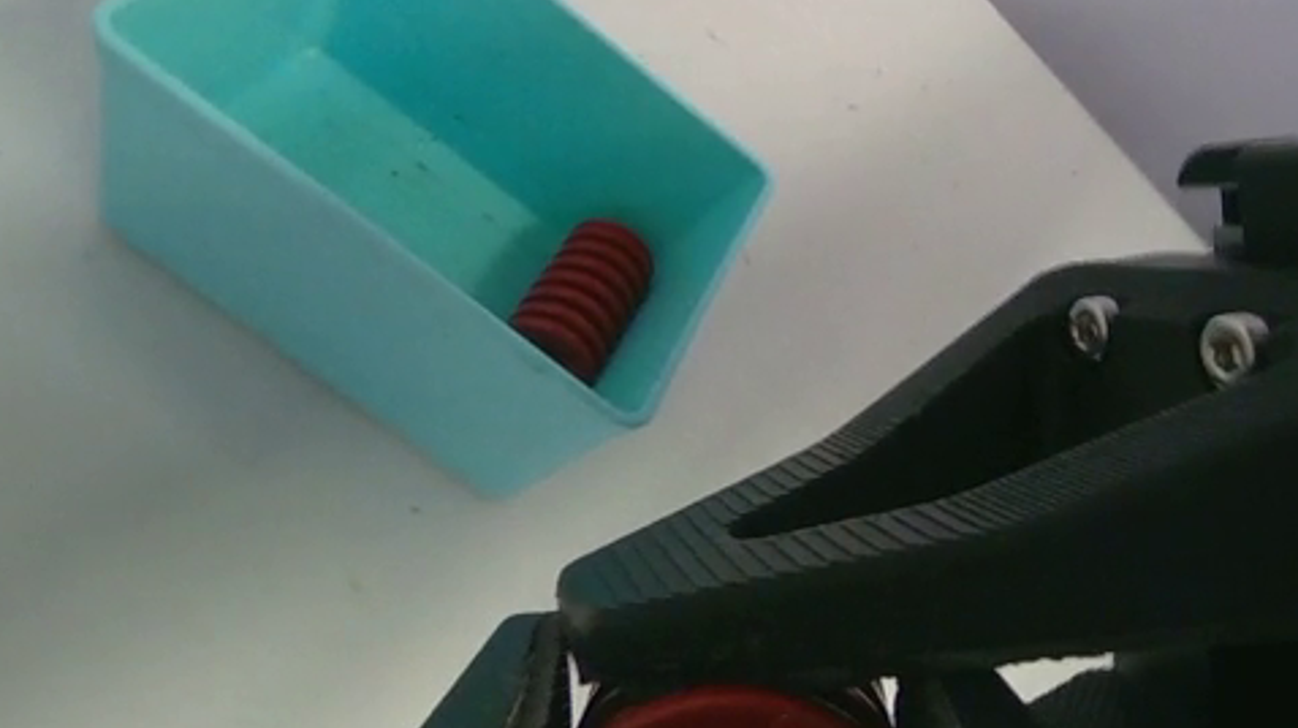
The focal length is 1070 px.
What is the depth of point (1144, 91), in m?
0.63
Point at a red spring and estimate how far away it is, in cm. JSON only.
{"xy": [577, 313], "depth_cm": 29.8}
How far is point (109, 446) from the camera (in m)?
0.24
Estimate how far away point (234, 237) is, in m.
0.24
